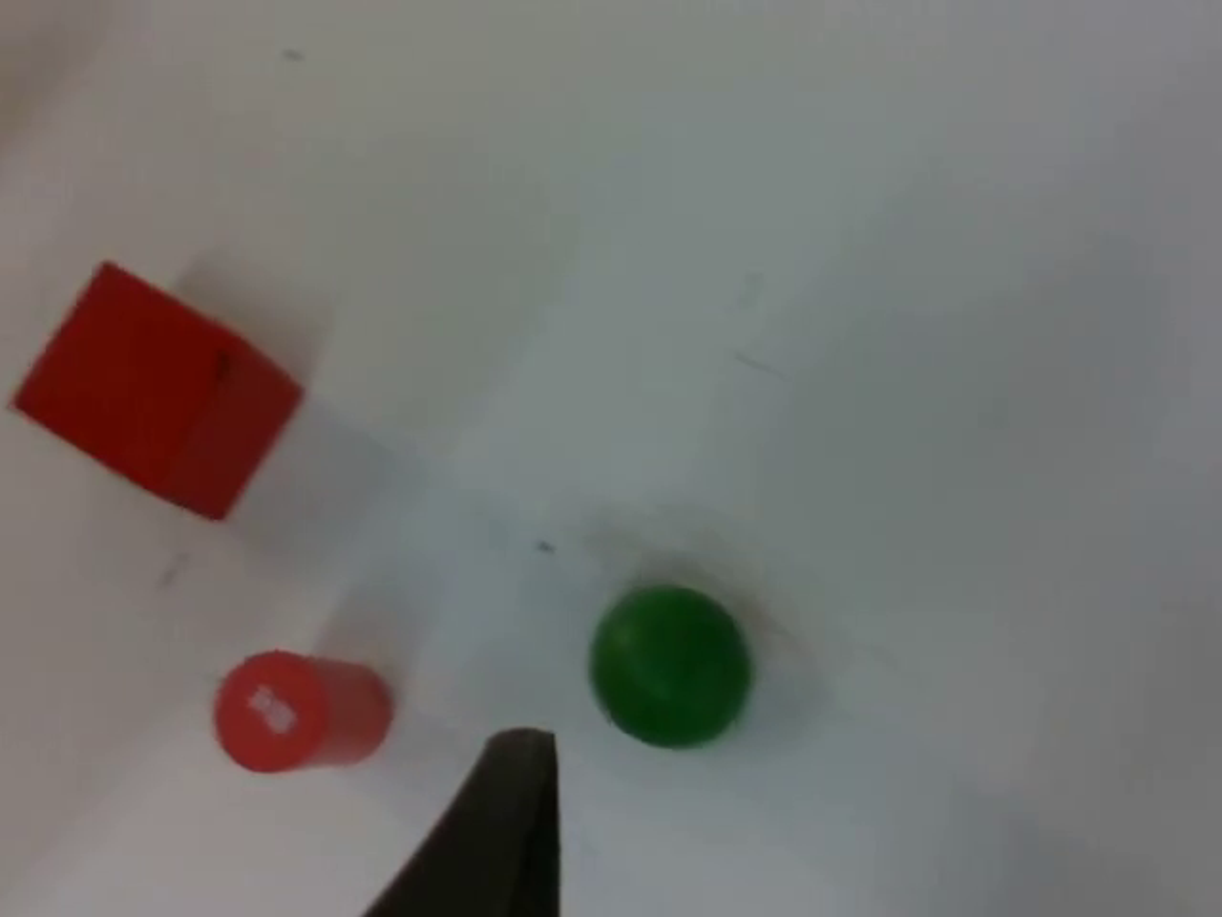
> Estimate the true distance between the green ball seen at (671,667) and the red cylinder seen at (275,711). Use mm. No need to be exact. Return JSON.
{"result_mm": 99}
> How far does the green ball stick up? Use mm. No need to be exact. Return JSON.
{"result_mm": 38}
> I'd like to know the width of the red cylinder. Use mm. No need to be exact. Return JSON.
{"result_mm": 27}
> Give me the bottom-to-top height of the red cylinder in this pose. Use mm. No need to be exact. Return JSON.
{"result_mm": 61}
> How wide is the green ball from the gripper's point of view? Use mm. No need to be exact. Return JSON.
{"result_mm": 44}
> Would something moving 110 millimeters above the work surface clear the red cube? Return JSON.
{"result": true}
